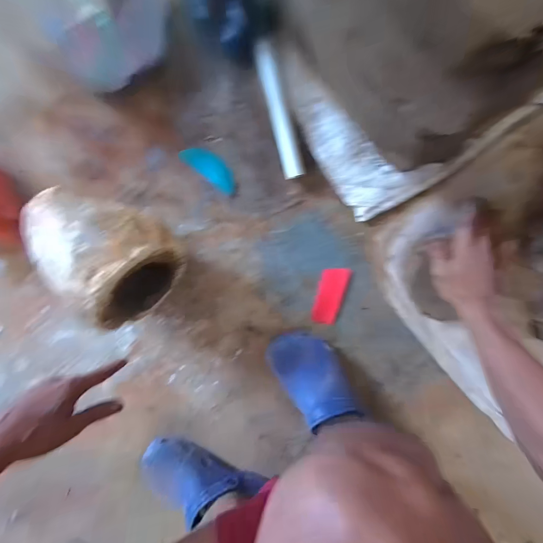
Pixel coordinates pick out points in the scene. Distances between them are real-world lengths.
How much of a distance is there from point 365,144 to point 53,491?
0.967 meters

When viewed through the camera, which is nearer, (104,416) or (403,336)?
(104,416)

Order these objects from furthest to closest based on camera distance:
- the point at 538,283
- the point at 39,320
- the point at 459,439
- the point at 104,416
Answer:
the point at 39,320 → the point at 459,439 → the point at 538,283 → the point at 104,416

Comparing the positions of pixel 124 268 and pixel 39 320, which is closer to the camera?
pixel 124 268

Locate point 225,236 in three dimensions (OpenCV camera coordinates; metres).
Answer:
(-0.087, -0.067, 0.521)

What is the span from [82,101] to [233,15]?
303 millimetres

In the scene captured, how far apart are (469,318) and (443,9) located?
380 millimetres

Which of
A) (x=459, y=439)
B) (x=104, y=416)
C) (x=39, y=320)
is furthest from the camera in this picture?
(x=39, y=320)

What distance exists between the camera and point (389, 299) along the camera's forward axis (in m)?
0.511

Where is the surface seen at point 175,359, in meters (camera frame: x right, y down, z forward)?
(-0.197, 0.180, 0.558)

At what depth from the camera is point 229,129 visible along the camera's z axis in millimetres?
511

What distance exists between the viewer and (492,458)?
0.478 metres

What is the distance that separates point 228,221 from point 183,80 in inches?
10.26

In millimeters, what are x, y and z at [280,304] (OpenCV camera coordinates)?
(17, 64, 530)

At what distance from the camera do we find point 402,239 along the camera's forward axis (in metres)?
0.490

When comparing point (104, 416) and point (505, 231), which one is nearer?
point (104, 416)

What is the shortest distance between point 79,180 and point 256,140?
331 millimetres

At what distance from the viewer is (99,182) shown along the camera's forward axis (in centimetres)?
50.4

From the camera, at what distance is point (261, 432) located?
534 mm

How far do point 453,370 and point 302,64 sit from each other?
1.998ft

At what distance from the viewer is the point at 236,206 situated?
20.48 inches

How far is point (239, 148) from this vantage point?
1.692 feet

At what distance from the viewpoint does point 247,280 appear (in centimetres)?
52.9
